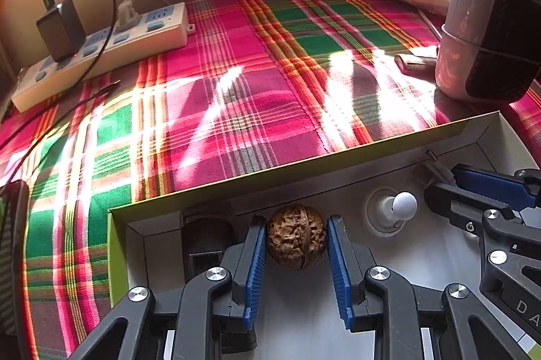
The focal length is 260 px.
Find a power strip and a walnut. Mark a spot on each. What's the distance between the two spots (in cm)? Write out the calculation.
Power strip: at (163, 29), depth ≈ 21.3 cm
Walnut: at (297, 236), depth ≈ 10.6 cm
Difference in the image plane ≈ 20.7 cm
Depth difference = 21.3 - 10.6 = 10.7 cm
Total distance = √(difference in the image plane² + depth difference²) = √(20.7² + 10.7²) = 23.3 cm
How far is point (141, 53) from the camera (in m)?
0.218
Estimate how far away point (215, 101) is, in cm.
18.4
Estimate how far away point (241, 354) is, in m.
0.094
